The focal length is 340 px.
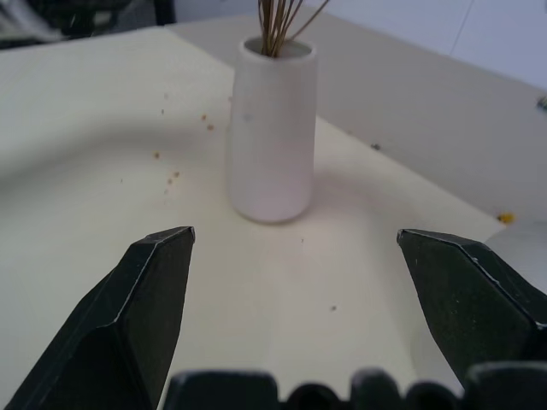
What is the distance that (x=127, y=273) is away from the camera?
66 mm

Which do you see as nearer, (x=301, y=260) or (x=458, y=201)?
(x=301, y=260)

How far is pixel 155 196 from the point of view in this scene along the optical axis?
0.318m

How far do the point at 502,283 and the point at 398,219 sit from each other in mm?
272

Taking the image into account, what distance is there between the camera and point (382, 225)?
31.7cm

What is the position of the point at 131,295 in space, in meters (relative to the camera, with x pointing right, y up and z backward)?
(-0.025, -0.017, -0.062)

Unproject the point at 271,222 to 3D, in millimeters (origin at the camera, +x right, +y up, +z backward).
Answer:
(2, -16, -296)

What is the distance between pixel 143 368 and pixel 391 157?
1.279 feet

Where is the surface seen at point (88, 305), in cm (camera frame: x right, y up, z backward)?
(-3.2, -1.8, -6.0)

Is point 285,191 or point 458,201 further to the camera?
point 458,201

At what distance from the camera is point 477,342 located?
0.227ft

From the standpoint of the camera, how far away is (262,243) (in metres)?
0.287

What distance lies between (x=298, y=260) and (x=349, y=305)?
5.3 cm

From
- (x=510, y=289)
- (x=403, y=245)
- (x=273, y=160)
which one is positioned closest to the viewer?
(x=510, y=289)

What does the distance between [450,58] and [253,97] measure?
630 millimetres

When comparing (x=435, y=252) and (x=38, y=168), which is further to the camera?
(x=38, y=168)

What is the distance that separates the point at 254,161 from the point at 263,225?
6.6 cm

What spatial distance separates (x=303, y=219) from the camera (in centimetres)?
31.3

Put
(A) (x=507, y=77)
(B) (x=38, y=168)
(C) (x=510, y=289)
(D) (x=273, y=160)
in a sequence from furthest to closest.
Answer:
(A) (x=507, y=77)
(B) (x=38, y=168)
(D) (x=273, y=160)
(C) (x=510, y=289)

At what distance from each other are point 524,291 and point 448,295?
17 millimetres

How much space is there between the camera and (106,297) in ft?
0.202

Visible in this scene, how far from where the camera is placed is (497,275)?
67 mm

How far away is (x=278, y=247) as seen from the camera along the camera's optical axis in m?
0.286
